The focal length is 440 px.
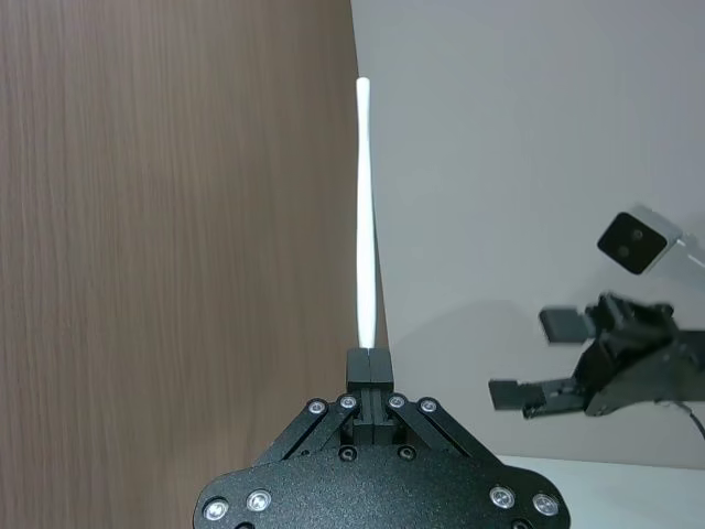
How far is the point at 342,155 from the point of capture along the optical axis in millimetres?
764

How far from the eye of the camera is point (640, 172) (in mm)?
624

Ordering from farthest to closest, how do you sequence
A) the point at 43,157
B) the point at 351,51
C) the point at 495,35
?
the point at 351,51, the point at 495,35, the point at 43,157

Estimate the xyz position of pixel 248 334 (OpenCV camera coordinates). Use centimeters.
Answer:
(-11.5, 7.6, 48.3)

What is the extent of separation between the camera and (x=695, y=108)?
1.935 ft

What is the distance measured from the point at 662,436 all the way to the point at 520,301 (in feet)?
0.92

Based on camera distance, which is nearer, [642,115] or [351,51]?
[642,115]

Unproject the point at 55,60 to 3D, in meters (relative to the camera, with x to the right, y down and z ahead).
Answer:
(-0.221, -0.154, 0.320)

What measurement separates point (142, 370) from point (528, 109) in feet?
2.19

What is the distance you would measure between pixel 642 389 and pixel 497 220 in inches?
20.02

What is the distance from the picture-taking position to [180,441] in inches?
15.04

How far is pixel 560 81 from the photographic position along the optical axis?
0.67 m

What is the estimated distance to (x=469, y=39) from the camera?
0.74 m

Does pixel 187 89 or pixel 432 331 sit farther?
pixel 432 331

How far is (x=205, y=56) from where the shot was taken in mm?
472

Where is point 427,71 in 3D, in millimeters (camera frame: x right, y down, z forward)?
(139, -355, 784)

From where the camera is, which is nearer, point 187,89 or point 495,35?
point 187,89

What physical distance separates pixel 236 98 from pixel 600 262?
0.57 metres

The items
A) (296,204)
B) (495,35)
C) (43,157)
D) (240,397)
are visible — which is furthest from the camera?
(495,35)

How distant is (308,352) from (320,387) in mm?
57

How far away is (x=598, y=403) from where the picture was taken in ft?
0.87

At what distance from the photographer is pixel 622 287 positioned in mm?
643

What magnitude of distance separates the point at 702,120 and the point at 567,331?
571 millimetres
